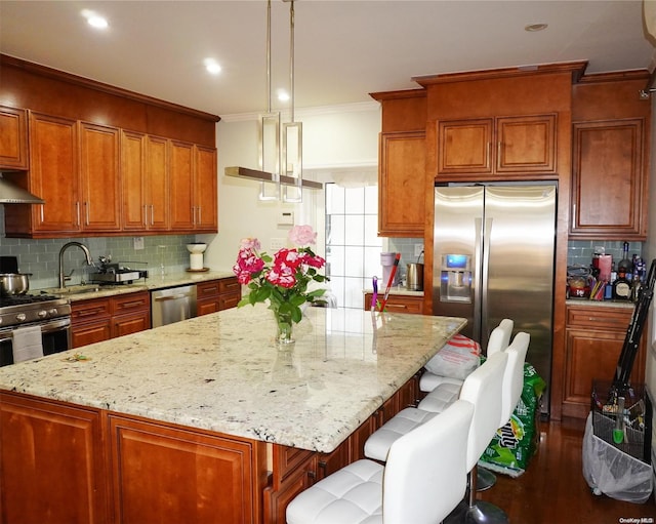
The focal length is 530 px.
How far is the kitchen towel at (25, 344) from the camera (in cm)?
353.9
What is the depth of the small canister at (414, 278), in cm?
461.3
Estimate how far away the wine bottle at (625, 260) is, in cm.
407.8
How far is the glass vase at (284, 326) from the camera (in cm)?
244.7
